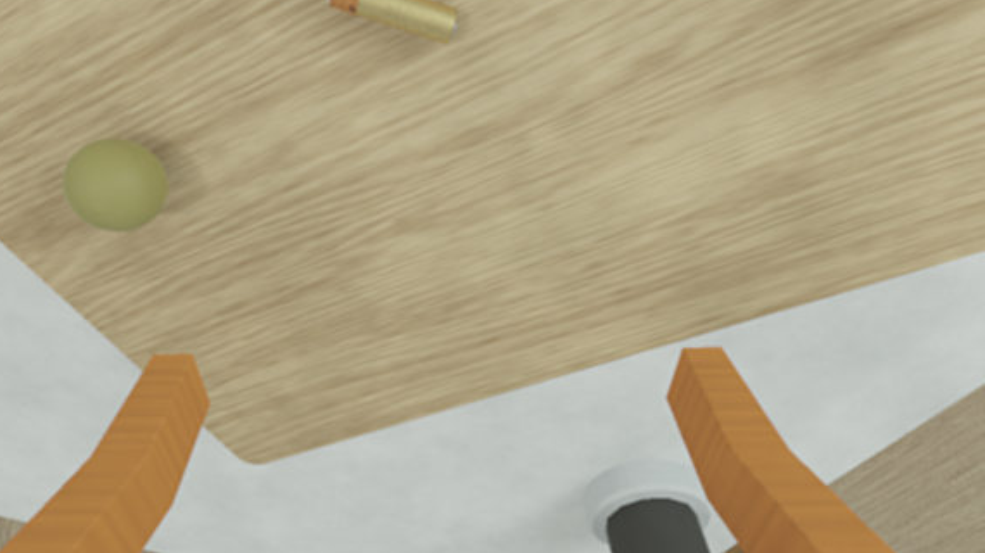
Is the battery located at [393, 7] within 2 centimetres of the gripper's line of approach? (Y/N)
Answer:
N
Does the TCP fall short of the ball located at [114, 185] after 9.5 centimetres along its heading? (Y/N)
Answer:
Y
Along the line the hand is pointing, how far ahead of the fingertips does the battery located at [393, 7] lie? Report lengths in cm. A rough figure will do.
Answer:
16 centimetres
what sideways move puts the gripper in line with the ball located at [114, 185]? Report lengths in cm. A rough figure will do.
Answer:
14 centimetres left
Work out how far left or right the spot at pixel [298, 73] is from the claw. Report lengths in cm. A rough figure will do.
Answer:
6 centimetres left
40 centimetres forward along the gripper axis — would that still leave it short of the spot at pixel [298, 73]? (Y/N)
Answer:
N
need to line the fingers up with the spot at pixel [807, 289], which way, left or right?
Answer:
right
